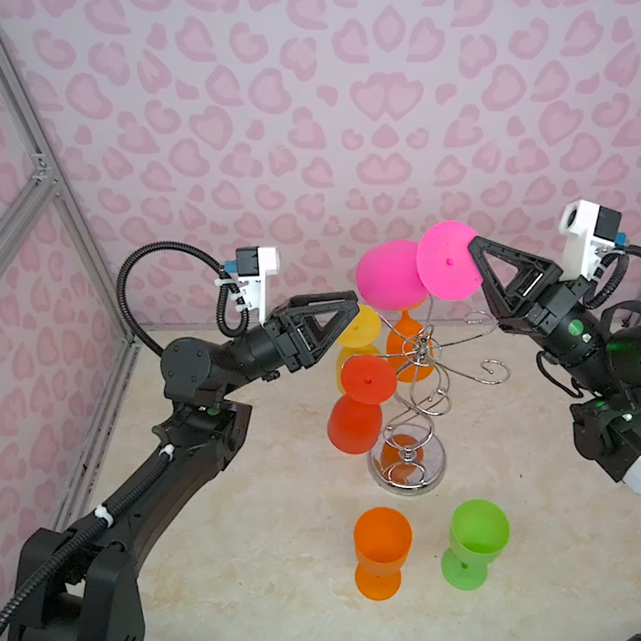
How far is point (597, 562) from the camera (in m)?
0.883
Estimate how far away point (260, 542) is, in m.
0.908
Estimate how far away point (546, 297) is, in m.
0.521
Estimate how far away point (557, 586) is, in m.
0.854
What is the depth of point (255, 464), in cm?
100.5
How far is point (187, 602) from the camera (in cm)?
84.5
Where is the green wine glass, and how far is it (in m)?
(479, 530), 0.798 m
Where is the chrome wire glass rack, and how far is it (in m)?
(409, 460), 0.986 m
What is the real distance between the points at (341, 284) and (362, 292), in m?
0.535
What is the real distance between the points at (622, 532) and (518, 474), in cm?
19.4
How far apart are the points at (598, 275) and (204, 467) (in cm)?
45.7
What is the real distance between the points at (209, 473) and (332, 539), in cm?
38.8
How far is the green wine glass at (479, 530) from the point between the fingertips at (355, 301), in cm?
41.3
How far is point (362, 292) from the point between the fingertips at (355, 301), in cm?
3.6
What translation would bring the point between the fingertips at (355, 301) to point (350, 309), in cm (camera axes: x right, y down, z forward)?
-0.5, 1.3, -3.6
